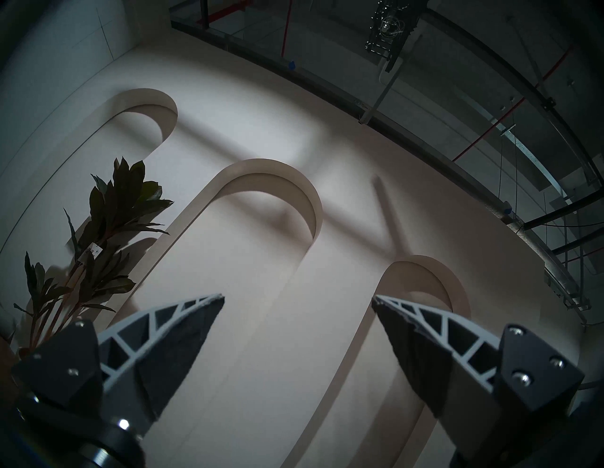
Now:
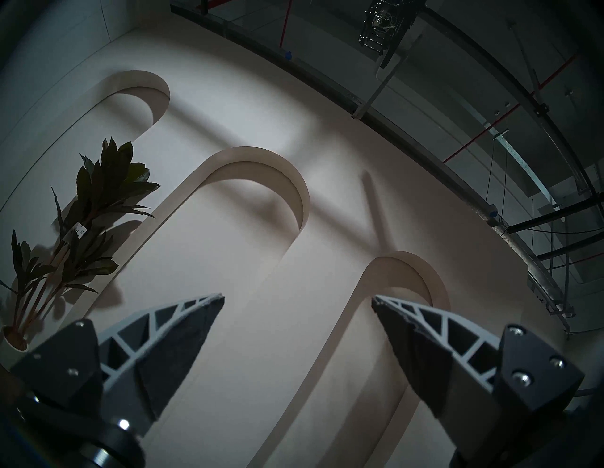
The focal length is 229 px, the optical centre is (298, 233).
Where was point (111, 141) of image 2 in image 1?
[123, 160]
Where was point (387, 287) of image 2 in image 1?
[404, 292]
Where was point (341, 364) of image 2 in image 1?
[362, 373]
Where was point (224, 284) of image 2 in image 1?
[241, 297]
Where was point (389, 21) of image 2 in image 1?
[397, 26]
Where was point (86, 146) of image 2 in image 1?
[97, 166]
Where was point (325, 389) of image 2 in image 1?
[347, 399]
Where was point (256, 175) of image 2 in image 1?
[267, 187]
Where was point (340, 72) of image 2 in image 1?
[342, 77]
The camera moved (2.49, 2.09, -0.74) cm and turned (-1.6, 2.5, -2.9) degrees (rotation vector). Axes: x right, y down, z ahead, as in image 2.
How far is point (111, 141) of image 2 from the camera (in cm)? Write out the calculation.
In image 1: (123, 160)
Lens distortion: too large to triangulate
Depth ≈ 100.1 cm
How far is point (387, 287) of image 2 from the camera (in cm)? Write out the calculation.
In image 1: (404, 292)
Lens distortion: small
Corrected for the turn = (404, 292) rotated by (1.6, -2.5, 2.9) degrees = (389, 289)
Shift in x = 389 − 387 = 2 px, too small to triangulate
Depth ≈ 171.5 cm
